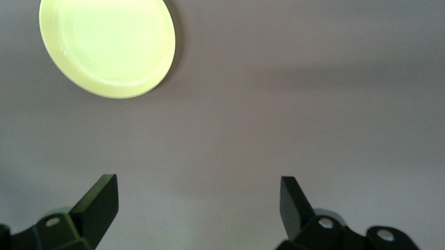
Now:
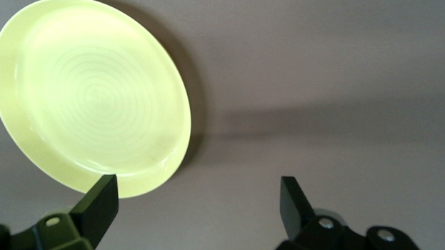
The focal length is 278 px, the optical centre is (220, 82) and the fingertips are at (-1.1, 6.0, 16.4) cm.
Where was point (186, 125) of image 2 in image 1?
[169, 53]
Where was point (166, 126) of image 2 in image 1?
[157, 53]
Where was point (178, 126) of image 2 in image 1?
[165, 54]
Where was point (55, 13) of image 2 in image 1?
out of view
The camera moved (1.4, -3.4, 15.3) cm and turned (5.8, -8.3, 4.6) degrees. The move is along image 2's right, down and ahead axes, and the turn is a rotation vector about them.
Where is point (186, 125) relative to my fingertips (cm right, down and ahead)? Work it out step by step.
Same point in image 1: (169, 53)
Lens distortion: small
Corrected for the turn = (169, 53) rotated by (-5.8, 8.3, -4.6) degrees = (209, 84)
Parallax in y = 84 - 125 = -41 px
Pixels from centre = 84 - 82 = 2 px
Depth = (focal length · move down - pixels from centre · move ahead) / parallax = (278 · (-3.4) - 2 · 15.3) / (-41) = (-945.2 - 30.6) / (-41) = -975.8 / (-41) = 23.8 cm
Right of the camera = (x - centre x) · depth / focal length = (186 - 220) · 23.8 / 278 = -2.9 cm
Down from the camera = (y - centre y) · depth / focal length = (125 - 82) · 23.8 / 278 = 3.7 cm
From the fingertips = (right, down, depth) - fingertips = (-2.9, 3.7, 23.8) - (-1.1, 6.0, 16.4) = (-1.8, -2.3, 7.4) cm
Would closing now pinch that exact spot? no
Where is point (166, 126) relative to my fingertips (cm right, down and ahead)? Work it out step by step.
Same point in image 1: (157, 53)
Lens distortion: small
Corrected for the turn = (157, 53) rotated by (-5.8, 8.3, -4.6) degrees = (198, 85)
Parallax in y = 85 - 126 = -41 px
Pixels from centre = 85 - 82 = 3 px
Depth = (focal length · move down - pixels from centre · move ahead) / parallax = (278 · (-3.4) - 3 · 15.3) / (-41) = (-945.2 - 45.9) / (-41) = -991.1 / (-41) = 24.2 cm
Right of the camera = (x - centre x) · depth / focal length = (166 - 220) · 24.2 / 278 = -4.7 cm
Down from the camera = (y - centre y) · depth / focal length = (126 - 82) · 24.2 / 278 = 3.8 cm
From the fingertips = (right, down, depth) - fingertips = (-4.7, 3.8, 24.2) - (-1.1, 6.0, 16.4) = (-3.6, -2.2, 7.8) cm
Would closing now pinch that exact spot? no
